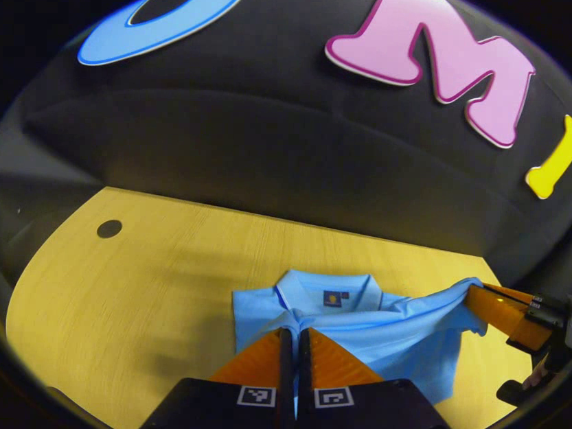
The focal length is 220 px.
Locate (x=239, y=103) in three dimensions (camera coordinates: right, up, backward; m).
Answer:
(-0.059, 0.157, -0.236)

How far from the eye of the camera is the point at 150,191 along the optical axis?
388 millimetres

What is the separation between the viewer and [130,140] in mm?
276

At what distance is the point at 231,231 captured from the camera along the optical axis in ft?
1.24

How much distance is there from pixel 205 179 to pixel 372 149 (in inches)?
10.51

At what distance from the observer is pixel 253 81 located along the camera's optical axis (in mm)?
212

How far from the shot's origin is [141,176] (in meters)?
0.35

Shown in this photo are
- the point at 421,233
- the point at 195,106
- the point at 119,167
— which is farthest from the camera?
the point at 421,233

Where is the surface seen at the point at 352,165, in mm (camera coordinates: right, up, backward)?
(94, 81, -296)

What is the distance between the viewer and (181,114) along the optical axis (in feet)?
0.81

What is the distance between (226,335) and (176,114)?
331 mm

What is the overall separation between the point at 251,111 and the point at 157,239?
0.880 feet

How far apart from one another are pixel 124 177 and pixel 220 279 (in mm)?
311

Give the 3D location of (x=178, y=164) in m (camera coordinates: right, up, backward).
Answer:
(-0.176, 0.096, -0.323)

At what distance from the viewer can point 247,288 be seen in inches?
11.19

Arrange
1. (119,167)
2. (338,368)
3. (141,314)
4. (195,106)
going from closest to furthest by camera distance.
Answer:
1. (338,368)
2. (141,314)
3. (195,106)
4. (119,167)

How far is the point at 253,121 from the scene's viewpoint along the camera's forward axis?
0.26 m

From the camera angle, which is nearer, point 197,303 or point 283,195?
point 197,303

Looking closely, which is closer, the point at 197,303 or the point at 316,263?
the point at 197,303

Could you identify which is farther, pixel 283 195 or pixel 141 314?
pixel 283 195

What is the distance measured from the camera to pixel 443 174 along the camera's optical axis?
11.03 inches

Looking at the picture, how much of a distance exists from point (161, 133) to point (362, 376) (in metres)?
0.37

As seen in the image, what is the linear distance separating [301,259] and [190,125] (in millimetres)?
291
